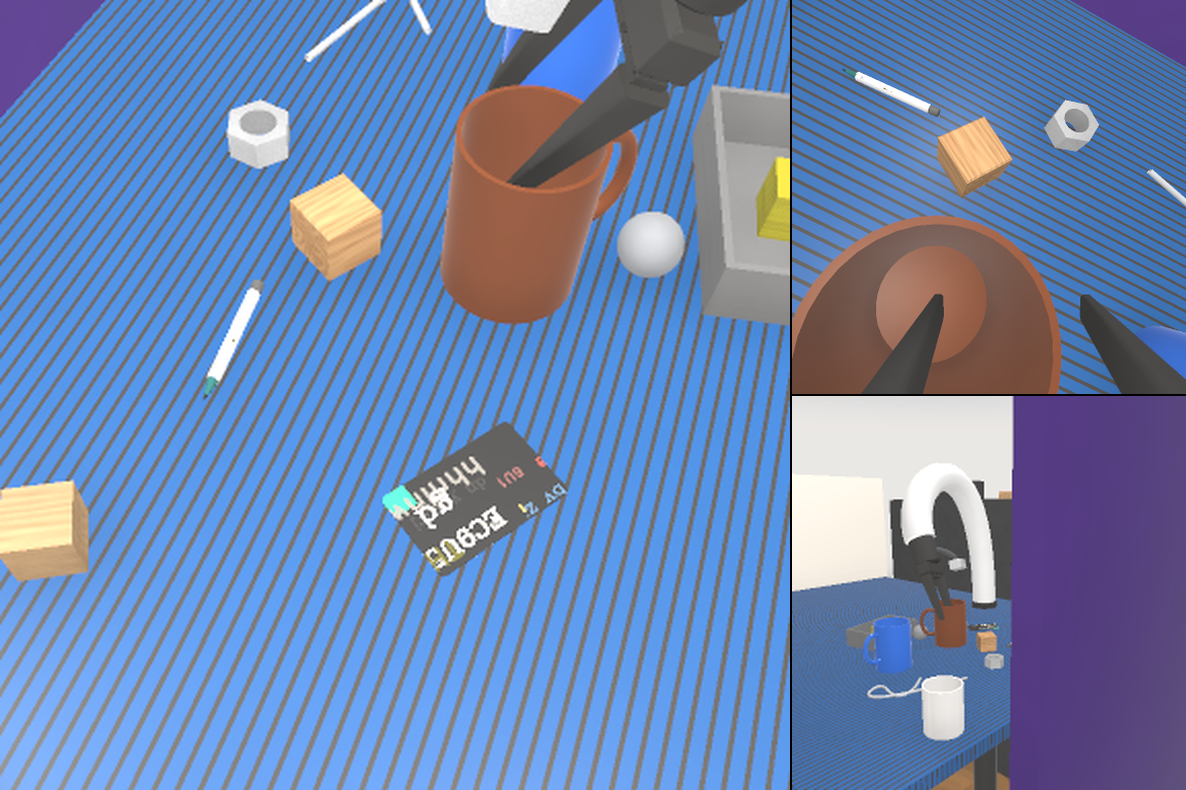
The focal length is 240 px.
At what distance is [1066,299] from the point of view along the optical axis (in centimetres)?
19.5

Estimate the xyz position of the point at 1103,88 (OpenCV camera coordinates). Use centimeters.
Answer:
(12.4, -11.7, 26.6)

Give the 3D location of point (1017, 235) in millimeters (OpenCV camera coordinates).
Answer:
(23, 32, 200)

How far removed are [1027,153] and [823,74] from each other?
0.617ft

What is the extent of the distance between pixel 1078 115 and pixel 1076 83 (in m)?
0.05

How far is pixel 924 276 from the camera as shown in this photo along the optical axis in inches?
6.78

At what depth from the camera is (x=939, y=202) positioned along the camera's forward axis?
193 millimetres

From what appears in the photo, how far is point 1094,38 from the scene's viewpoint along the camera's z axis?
0.28 metres

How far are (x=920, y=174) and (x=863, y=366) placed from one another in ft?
0.42

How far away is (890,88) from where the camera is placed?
20.1 cm

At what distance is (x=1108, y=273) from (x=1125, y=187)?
0.279ft

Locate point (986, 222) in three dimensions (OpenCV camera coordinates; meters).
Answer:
(-0.002, 0.021, 0.197)

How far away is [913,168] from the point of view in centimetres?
19.5

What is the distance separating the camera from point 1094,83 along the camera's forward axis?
0.27 meters

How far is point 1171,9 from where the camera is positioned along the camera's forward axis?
463 millimetres

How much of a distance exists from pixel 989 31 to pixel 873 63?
0.12 meters

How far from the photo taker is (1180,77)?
0.30m
